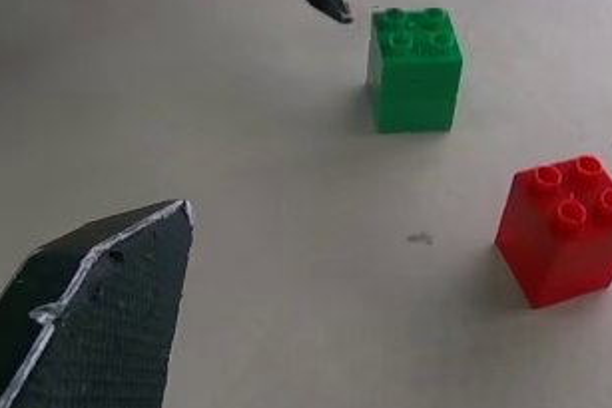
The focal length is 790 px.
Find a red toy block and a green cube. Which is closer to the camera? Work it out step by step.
Red toy block: at (567, 225), depth ≈ 22.5 cm
Green cube: at (417, 60), depth ≈ 27.5 cm
Compare the depths: 22.5 < 27.5
Answer: red toy block
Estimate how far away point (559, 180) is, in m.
0.235
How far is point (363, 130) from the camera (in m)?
0.298
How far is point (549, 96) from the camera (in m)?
0.318
